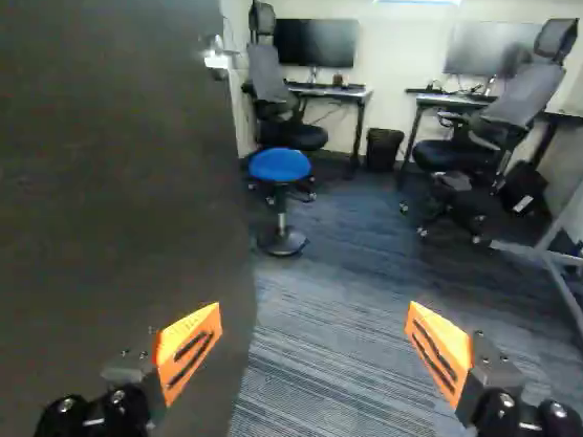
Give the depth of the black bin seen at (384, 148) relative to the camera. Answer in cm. 254.0 centimeters.
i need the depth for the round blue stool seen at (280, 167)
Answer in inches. 48.9 inches.
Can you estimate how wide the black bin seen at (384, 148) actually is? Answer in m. 0.310 meters.
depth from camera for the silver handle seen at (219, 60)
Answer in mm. 530 millimeters.
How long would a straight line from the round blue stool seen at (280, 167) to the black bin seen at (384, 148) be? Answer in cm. 171.2 centimeters.
